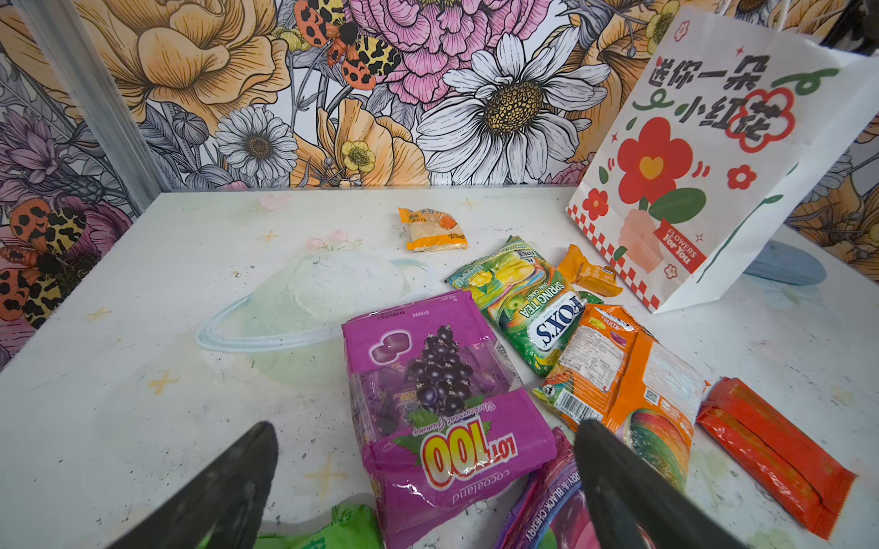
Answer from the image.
- If the end effector should aim straight at the berry packet at (547, 518), what in-plane move is needed?
- 84 millimetres right, 155 millimetres down
- right shift needed to reach the green packet at (528, 304)?
- yes
- How much approach distance remains between the fingertips and the purple packet at (428, 380)?
- 118 millimetres
- How far forward is the green packet at (528, 304), measured from the fingertips along where the gripper points?
- 232 millimetres
- How far does the TCP still need to travel forward to reach the level of the berry packet at (547, 518)?
- 55 millimetres
- lateral delta fingertips to the purple packet at (428, 380)
- 2 millimetres right
